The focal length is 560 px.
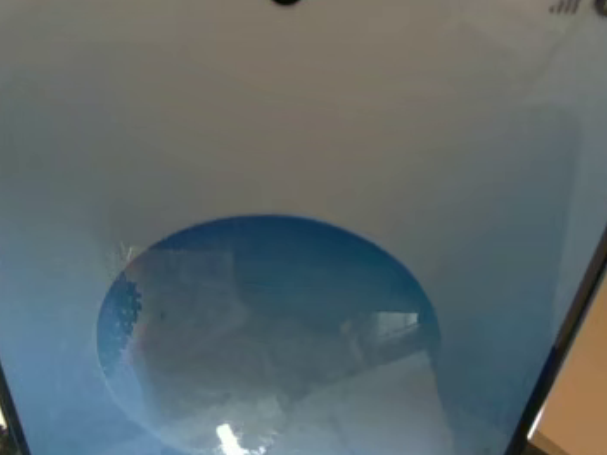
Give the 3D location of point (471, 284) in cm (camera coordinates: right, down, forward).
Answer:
(2.1, 0.7, 7.2)

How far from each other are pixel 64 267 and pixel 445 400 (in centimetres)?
5.6

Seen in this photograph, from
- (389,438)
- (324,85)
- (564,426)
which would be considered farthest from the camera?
(564,426)

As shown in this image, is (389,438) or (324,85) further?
(389,438)

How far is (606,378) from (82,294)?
92.0 cm

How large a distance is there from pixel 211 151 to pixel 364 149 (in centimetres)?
1.7

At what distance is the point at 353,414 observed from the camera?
0.269 ft

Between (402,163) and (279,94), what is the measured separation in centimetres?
1.6

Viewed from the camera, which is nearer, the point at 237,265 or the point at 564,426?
the point at 237,265

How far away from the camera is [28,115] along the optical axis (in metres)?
0.061

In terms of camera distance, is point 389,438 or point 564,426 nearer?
point 389,438

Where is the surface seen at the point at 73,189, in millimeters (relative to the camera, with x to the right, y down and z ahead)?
(-27, -4, 65)

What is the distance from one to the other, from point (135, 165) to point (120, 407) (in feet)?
0.126

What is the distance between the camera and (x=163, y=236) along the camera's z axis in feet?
0.225

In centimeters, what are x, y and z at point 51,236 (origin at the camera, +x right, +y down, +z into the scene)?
(-3.1, 0.1, 6.8)

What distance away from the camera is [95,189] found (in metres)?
0.065

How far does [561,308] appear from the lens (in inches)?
2.92

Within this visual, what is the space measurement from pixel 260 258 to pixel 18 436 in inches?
1.96

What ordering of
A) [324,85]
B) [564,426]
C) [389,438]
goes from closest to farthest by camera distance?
[324,85] → [389,438] → [564,426]

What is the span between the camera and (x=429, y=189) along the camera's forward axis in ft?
0.218

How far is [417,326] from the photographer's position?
0.246 ft

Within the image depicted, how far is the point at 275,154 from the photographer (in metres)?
0.064

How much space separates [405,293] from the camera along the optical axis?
0.238ft
